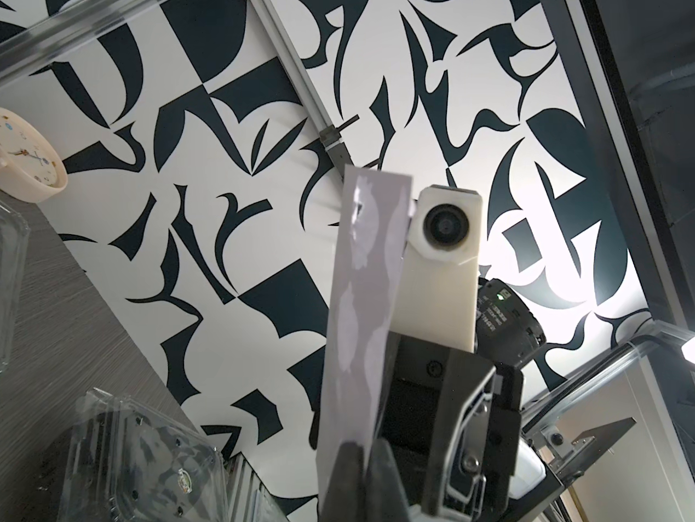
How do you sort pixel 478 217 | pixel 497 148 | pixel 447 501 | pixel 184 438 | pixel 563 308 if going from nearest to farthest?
pixel 447 501 < pixel 478 217 < pixel 184 438 < pixel 497 148 < pixel 563 308

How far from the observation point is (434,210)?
168 millimetres

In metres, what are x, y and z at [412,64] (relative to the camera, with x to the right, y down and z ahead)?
(0.122, -0.344, 0.678)

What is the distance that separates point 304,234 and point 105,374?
36.6 cm

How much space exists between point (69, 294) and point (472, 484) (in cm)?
61.4

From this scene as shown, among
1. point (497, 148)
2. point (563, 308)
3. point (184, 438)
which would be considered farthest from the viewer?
point (563, 308)

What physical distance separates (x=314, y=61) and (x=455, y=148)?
305mm

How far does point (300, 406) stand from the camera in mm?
742

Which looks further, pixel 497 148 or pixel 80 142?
pixel 497 148

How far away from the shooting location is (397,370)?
0.16m

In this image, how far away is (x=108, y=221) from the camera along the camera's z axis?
0.65m

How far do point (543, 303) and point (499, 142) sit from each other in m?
0.34

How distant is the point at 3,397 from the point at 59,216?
0.36m

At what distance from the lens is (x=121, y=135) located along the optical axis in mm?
632

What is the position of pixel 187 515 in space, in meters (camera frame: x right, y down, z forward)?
(-0.030, 0.045, 0.072)

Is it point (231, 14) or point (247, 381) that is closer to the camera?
point (231, 14)

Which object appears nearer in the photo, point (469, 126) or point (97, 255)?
point (97, 255)

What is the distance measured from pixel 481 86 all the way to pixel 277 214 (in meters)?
0.45

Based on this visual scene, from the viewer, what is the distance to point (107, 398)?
391 mm

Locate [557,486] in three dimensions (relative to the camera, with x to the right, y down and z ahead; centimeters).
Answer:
(24.1, 24.2, 41.8)

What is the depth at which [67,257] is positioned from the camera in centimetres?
56.5

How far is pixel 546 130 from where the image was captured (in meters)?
0.73

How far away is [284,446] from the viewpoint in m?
0.75
